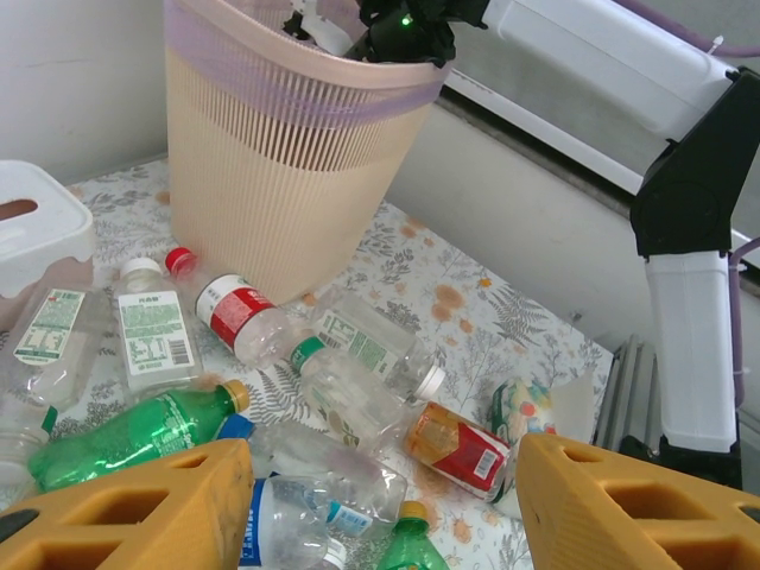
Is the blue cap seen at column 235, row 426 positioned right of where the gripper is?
no
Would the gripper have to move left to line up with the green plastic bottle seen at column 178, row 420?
yes
